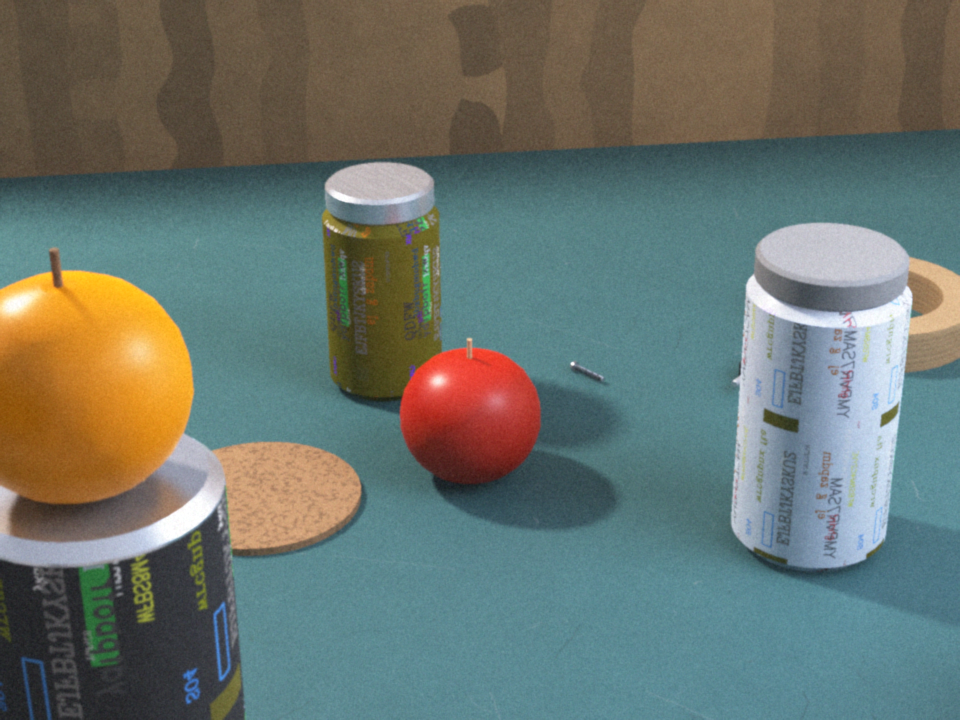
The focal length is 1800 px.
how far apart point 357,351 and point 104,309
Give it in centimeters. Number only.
51.6

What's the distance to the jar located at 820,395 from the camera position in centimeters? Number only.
79.0

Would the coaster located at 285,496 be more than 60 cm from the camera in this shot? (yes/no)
Yes.

